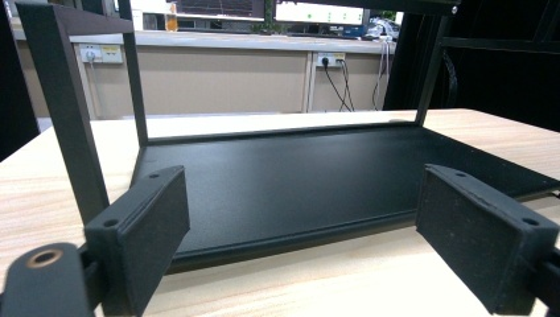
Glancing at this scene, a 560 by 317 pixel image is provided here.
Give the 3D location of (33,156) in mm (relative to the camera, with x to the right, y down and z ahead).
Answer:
(-247, -3, 285)

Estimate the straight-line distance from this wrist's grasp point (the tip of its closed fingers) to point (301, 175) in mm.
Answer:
127

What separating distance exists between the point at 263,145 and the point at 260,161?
0.037 m

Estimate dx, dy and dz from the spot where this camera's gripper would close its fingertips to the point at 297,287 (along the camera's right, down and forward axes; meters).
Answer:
(0.000, 0.060, 0.038)

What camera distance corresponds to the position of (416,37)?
1.282 meters

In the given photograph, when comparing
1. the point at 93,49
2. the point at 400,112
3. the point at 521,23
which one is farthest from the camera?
the point at 93,49

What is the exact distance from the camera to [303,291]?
0.149 meters

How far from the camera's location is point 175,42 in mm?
1259

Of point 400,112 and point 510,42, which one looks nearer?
point 510,42

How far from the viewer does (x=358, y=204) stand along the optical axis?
0.205 meters

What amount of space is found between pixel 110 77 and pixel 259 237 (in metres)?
1.410

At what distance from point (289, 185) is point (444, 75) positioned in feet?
4.367

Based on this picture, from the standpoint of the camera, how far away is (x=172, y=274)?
15.3 centimetres

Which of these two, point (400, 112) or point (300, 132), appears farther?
point (400, 112)

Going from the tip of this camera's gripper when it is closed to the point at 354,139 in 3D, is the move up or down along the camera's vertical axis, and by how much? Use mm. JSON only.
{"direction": "up", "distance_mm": 30}

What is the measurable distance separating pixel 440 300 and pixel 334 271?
0.055 m

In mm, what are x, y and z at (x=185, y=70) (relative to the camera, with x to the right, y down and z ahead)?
(-442, -415, 1343)

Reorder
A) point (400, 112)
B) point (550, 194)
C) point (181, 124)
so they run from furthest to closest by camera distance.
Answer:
point (400, 112) → point (181, 124) → point (550, 194)

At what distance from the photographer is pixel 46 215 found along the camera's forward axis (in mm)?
200

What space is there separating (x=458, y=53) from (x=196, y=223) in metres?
1.390

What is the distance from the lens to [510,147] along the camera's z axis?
353 millimetres

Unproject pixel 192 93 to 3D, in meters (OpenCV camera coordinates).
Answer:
(-0.427, -0.321, 1.394)

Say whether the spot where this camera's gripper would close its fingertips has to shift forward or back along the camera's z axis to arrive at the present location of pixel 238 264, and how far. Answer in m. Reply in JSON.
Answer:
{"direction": "forward", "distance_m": 0.049}

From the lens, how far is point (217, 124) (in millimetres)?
397

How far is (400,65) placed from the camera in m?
1.337

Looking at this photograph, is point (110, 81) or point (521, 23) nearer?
point (521, 23)

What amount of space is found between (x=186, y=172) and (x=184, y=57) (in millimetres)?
1241
